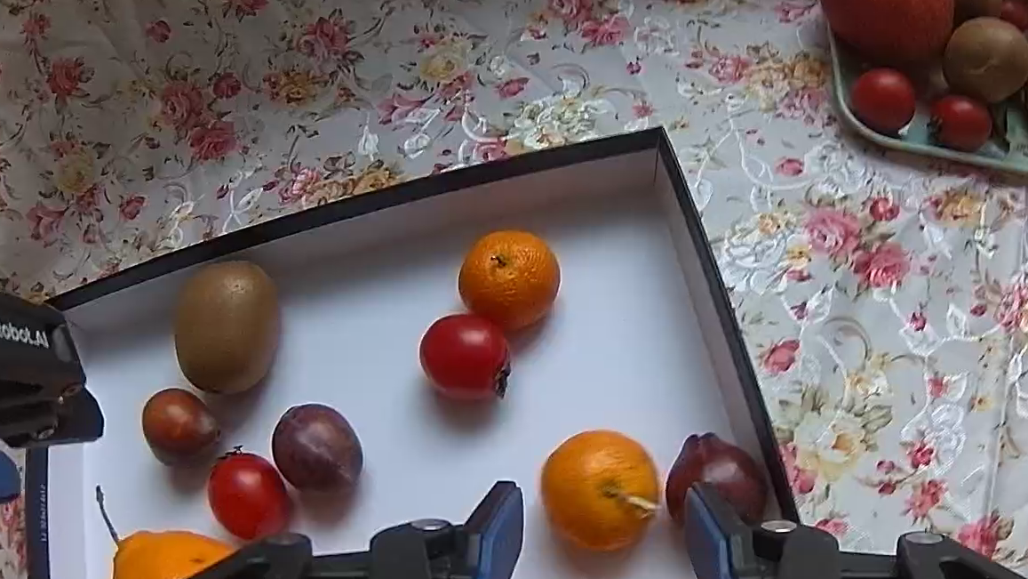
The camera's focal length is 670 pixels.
Q: Suppose the wrist-camera picture is spun 180 degrees. Of the dark red fruit at [884, 101] or the tomato at [465, 355], which ends up closer to the image's bottom?
(A) the dark red fruit (B) the tomato
A: (A)
Q: If the screen darkens row by row starting at the bottom, which of the tomato at [465, 355] or the dark red fruit at [884, 101] goes dark first?
(A) the tomato (B) the dark red fruit
A: (A)
Q: After a left-right flip of the picture, where would the tomato at [465, 355] sit relative to the dark red fruit at [884, 101]: left or right?
(A) left (B) right
A: (B)
Q: Suppose the dark red fruit at [884, 101] gets packed so it sits right over the tomato at [465, 355]. In the photo, does the dark red fruit at [884, 101] move left or right?
(A) left (B) right
A: (A)
